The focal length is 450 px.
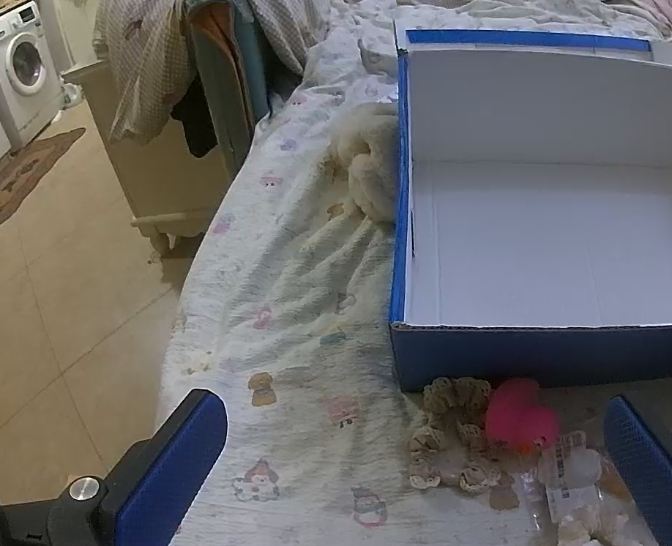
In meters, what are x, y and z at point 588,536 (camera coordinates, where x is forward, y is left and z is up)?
(0.202, -0.141, -0.159)

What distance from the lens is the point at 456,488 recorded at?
24.5 centimetres

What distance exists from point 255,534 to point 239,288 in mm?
211

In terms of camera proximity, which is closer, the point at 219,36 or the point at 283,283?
the point at 283,283

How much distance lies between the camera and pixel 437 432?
262 mm

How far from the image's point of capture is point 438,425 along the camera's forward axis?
26.7 centimetres

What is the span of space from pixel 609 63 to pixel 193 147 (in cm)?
79.8

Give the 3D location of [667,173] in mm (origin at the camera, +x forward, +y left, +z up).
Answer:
(357, -330, 101)

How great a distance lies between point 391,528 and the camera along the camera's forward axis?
0.233 meters

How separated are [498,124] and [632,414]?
331mm

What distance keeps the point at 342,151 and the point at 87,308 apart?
1.049 m

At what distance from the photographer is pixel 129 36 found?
678 mm

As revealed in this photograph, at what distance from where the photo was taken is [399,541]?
8.87 inches

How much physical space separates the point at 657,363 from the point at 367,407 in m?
0.193

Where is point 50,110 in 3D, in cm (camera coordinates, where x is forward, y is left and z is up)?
(242.5, 195.2, 102.8)

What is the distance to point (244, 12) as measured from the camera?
0.535m

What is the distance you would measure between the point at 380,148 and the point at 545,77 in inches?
6.32

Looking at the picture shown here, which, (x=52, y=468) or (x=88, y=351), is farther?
(x=88, y=351)

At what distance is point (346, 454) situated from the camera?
273 mm

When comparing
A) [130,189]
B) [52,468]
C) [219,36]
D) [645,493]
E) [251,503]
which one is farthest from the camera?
[130,189]

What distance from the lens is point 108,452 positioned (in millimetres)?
867

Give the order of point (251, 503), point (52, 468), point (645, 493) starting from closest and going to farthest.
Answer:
point (645, 493), point (251, 503), point (52, 468)

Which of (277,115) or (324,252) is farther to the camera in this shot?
(277,115)
